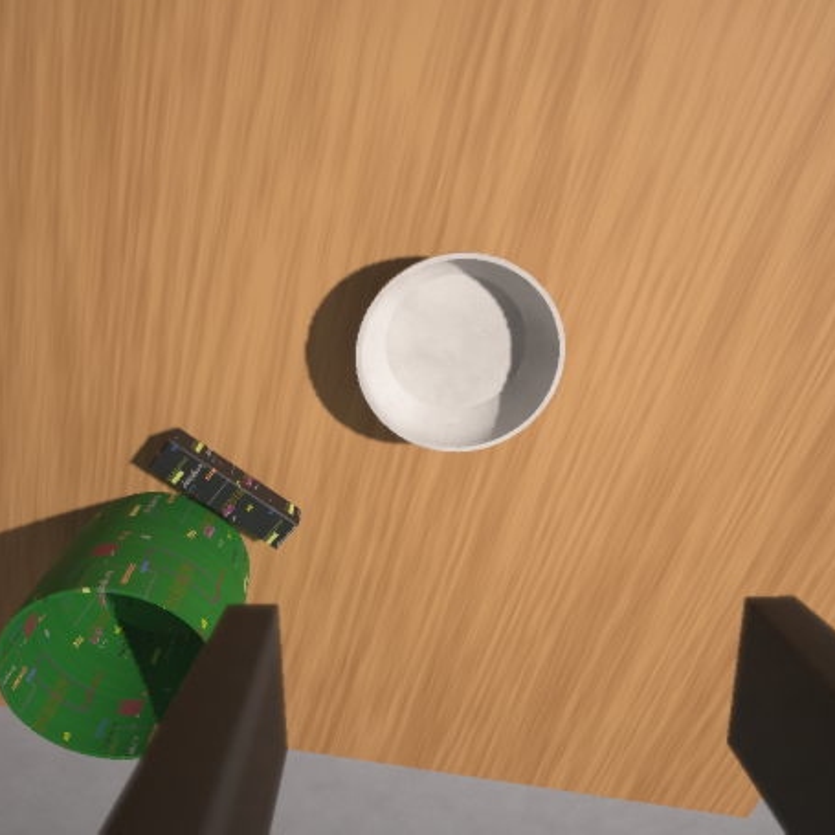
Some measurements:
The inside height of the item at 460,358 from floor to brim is 21 millimeters.
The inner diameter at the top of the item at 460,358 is 94 millimeters.
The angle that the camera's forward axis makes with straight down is 25 deg.
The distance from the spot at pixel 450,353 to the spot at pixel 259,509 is 130 millimeters.
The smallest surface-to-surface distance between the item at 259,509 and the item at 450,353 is 80 millimeters.
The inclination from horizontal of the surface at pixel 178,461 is 1 deg.
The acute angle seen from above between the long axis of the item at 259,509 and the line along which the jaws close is 41 deg.
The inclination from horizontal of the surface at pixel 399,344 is 0 deg.
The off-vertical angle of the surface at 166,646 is 4 deg.
